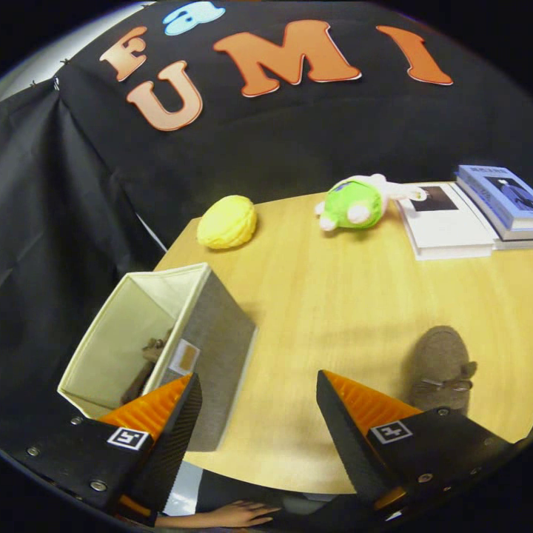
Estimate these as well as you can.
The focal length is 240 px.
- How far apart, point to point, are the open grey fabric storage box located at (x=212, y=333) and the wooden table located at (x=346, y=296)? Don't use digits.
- twenty-three centimetres
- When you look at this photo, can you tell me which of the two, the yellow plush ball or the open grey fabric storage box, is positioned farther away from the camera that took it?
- the yellow plush ball
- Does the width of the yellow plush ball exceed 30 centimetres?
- no
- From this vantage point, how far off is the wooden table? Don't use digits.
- thirty-nine centimetres
